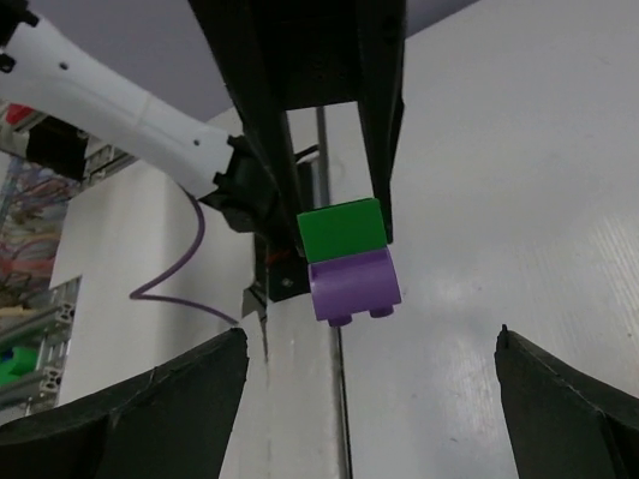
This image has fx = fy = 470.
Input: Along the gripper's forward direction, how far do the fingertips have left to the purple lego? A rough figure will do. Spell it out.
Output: Three centimetres.
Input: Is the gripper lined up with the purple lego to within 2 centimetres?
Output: Yes.
